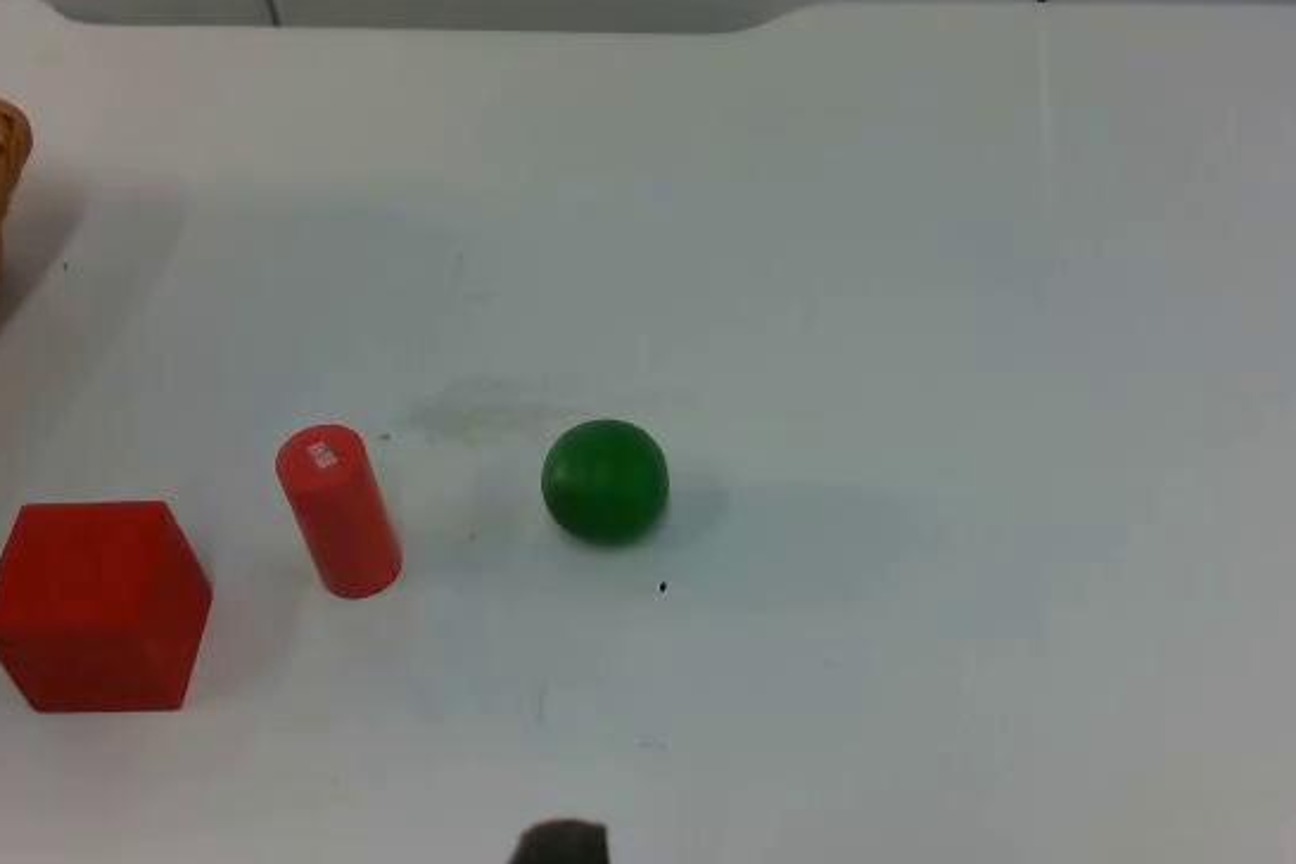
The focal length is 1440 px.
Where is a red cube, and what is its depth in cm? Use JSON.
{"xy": [93, 611], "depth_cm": 44.4}
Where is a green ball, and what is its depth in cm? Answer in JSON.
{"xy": [606, 468], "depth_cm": 49.4}
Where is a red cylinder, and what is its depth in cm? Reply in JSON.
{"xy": [326, 475], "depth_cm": 46.5}
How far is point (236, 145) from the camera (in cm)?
68.8
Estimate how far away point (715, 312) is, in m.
0.597
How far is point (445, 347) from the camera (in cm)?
58.9
